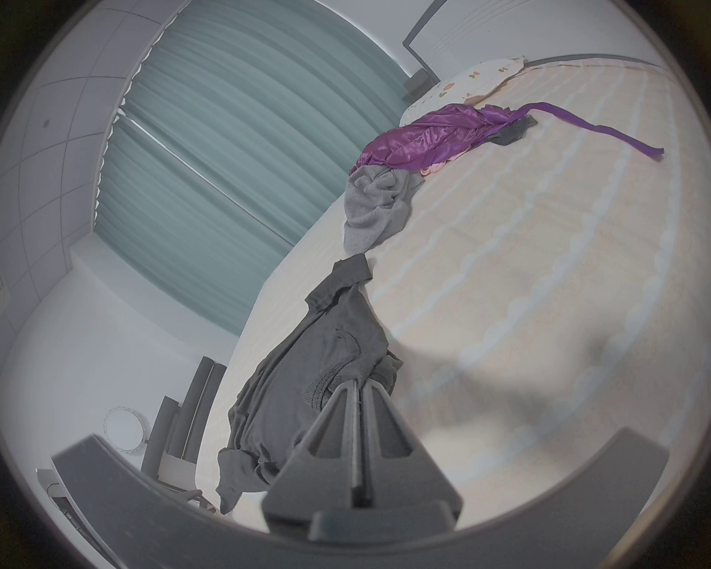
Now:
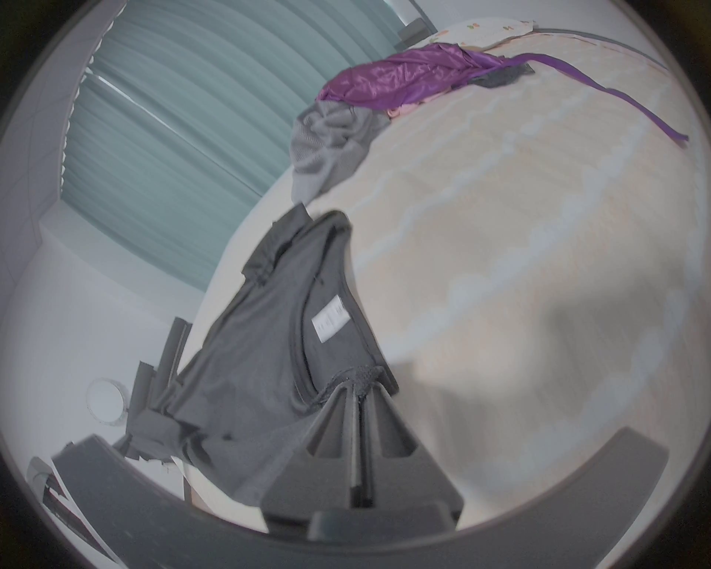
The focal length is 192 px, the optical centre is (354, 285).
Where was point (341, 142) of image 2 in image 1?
[390, 201]
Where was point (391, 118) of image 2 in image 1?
[424, 176]
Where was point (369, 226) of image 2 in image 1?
[434, 272]
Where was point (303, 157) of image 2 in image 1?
[357, 214]
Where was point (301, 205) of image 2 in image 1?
[362, 253]
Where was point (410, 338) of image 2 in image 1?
[487, 346]
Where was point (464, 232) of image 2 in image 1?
[510, 272]
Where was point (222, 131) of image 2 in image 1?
[255, 184]
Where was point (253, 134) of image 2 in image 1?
[284, 188]
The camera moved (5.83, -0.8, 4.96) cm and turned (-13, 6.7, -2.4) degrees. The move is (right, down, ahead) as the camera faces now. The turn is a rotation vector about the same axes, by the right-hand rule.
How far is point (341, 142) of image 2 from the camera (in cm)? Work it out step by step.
Match in image 1: (390, 201)
Lens distortion: too large to triangulate
Depth by eye ≈ 25.3 cm
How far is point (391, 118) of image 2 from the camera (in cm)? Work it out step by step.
Match in image 1: (424, 176)
Lens distortion: too large to triangulate
Depth by eye ≈ 29.9 cm
